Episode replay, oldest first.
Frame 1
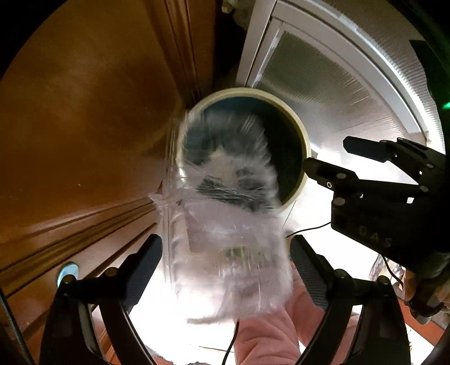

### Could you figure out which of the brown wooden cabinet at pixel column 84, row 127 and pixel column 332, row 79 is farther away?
pixel column 332, row 79

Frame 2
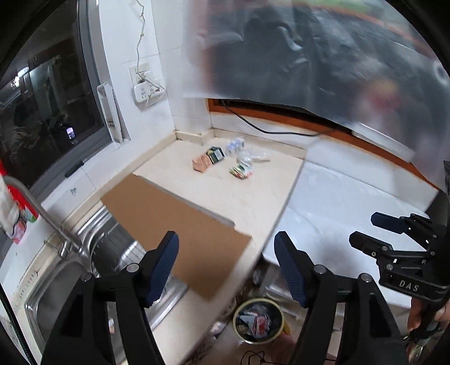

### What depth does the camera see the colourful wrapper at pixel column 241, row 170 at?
20.5 inches

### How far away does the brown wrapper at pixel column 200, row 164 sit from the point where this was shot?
21.3 inches

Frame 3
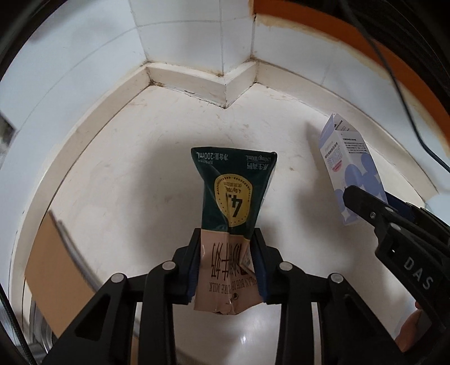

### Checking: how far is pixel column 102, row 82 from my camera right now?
6.5 inches

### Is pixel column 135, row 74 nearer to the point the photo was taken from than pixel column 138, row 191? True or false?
false

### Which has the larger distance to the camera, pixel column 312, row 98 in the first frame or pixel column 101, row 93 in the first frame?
pixel column 312, row 98 in the first frame

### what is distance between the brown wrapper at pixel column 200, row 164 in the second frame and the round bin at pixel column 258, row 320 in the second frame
31.0 inches

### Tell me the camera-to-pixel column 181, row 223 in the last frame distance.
6.1 inches

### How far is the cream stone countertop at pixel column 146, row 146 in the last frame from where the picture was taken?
7.5 inches

